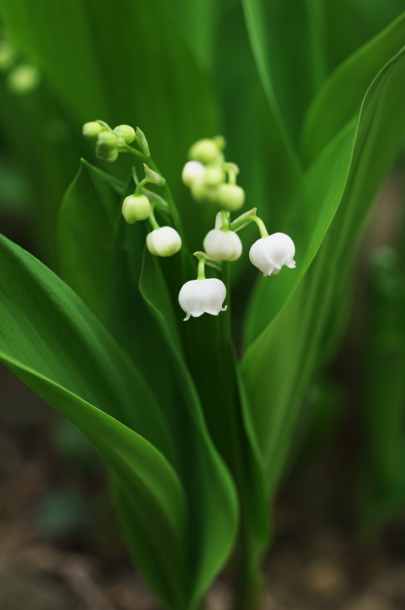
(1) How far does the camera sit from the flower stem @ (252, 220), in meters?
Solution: Around 0.123m.
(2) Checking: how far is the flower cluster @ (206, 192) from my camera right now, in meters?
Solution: I'd estimate 0.114m.
